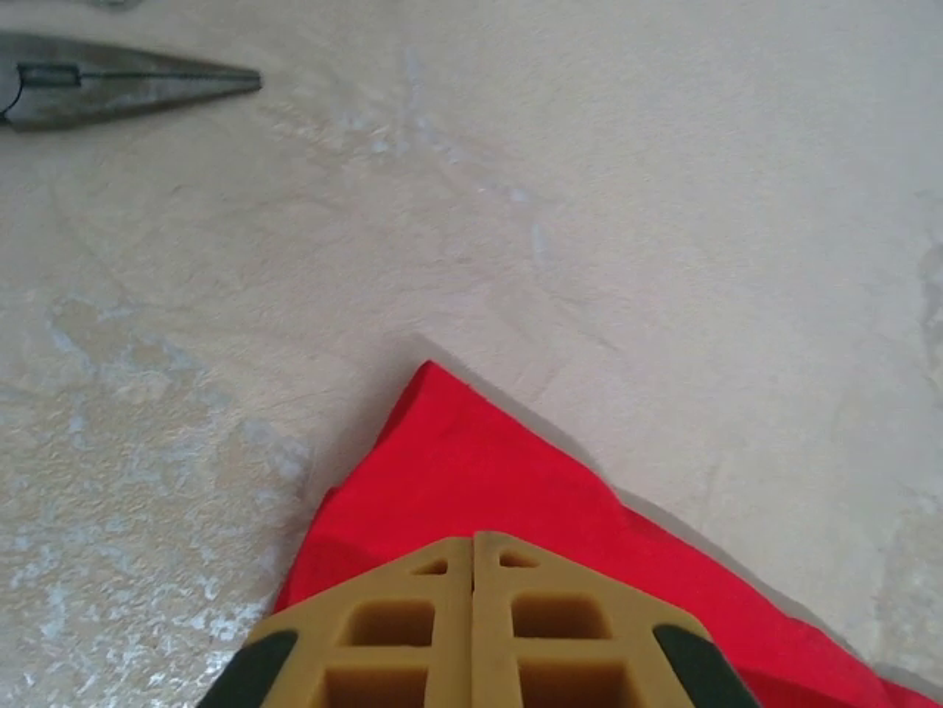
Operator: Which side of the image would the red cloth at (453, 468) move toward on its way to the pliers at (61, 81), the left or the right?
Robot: left
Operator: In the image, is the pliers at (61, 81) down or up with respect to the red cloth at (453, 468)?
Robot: up
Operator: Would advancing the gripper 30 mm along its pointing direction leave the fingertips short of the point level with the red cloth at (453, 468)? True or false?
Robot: true
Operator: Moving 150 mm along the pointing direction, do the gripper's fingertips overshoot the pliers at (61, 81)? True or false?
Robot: true
